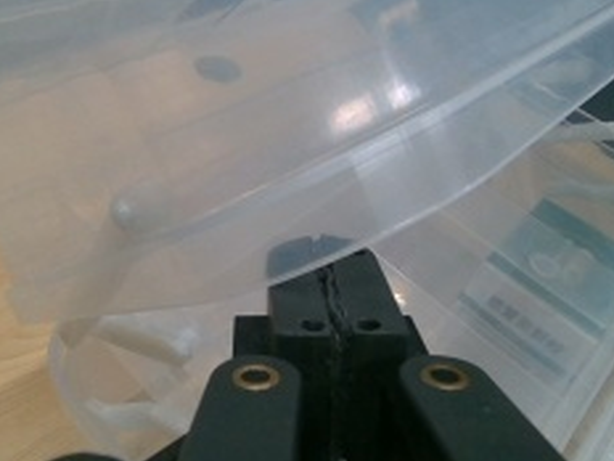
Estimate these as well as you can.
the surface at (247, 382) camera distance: 7.5cm.
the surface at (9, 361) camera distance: 30.1cm.
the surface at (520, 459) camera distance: 5.9cm.
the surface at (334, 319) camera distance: 8.9cm.
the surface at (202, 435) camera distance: 6.1cm.
